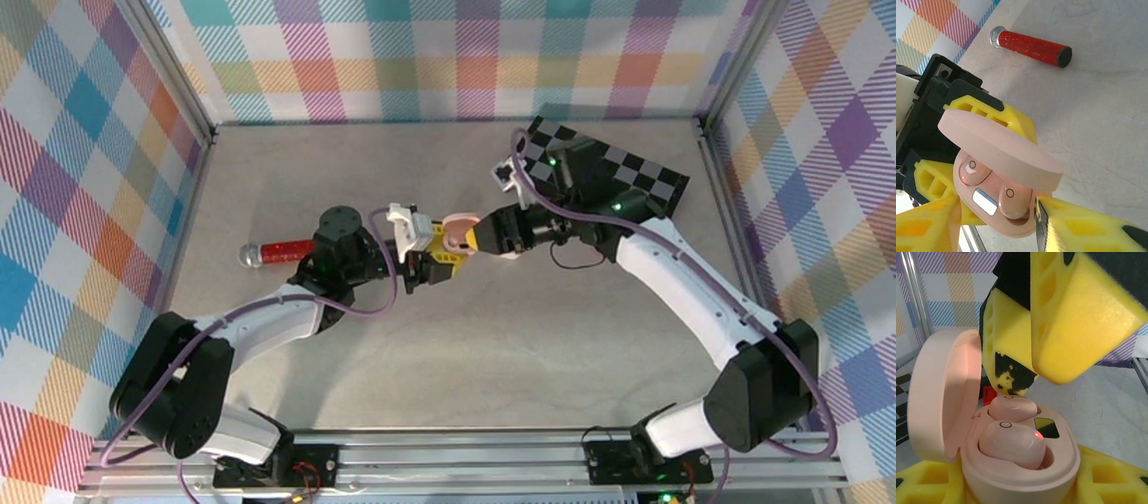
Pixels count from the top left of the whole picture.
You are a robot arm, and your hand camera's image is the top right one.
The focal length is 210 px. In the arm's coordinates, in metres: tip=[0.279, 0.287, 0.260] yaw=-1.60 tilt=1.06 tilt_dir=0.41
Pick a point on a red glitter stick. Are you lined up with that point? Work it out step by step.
Red glitter stick: pixel (1031, 46)
Spot straight below the gripper: (1009, 207)
Offset right in the image ≈ -0.066 m, ignoring height (the point only appears right of the landing spot because of the viewpoint)
Offset up in the image ≈ 0.317 m
Image right, in the arm's axes = (cos(yaw), sin(yaw)) = (cos(-1.60), sin(-1.60)) = (-0.029, -1.000)
Image up, in the arm's axes = (-sin(yaw), cos(yaw)) = (1.000, -0.029)
Move = offset right · image right + offset up · image up = -0.066 · (-0.029, -1.000) + 0.317 · (1.000, -0.029) = (0.319, 0.057) m
Target = tip + move = (0.279, 0.287) + (0.319, 0.057) = (0.598, 0.344) m
Distance to move = √(0.319² + 0.057²) = 0.324 m
Lined up (within 0.02 m)? 0.324 ≥ 0.02, so no
